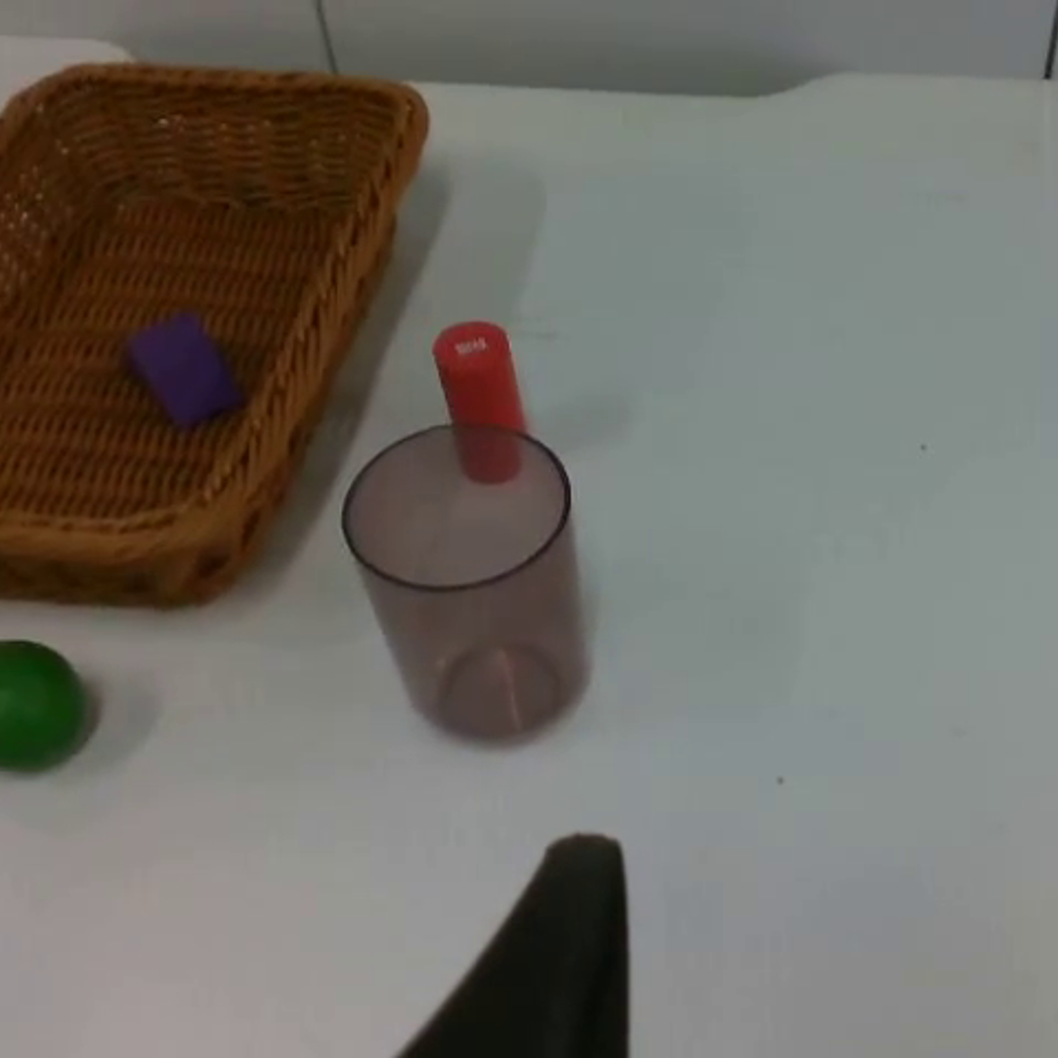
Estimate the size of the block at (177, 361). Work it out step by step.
True size ≈ 4.2 cm
Edges: (159, 324), (206, 419)
Size in pixels = √((206 − 159)² + (419 − 324)²) = 106 px
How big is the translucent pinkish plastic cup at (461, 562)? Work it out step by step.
True size ≈ 10.6 cm
Edges: (448, 425), (479, 737)
Size in pixels = √((479 − 448)² + (737 − 425)²) = 314 px
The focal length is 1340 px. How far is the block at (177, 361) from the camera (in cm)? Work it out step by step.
Distance = focal length × true size ÷ size in pixels = 1340 × 4.2 ÷ 106 = 53.1 cm
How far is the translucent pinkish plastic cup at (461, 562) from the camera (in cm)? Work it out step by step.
Distance = focal length × true size ÷ size in pixels = 1340 × 10.6 ÷ 314 = 45.2 cm
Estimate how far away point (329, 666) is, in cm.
49.0
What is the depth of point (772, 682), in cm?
47.8
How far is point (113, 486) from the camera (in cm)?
54.7
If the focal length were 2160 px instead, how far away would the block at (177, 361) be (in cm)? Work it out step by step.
Distance = focal length × true size ÷ size in pixels = 2160 × 4.2 ÷ 106 = 85.6 cm
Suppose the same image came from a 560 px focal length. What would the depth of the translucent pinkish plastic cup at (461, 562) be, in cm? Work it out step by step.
Distance = focal length × true size ÷ size in pixels = 560 × 10.6 ÷ 314 = 18.9 cm
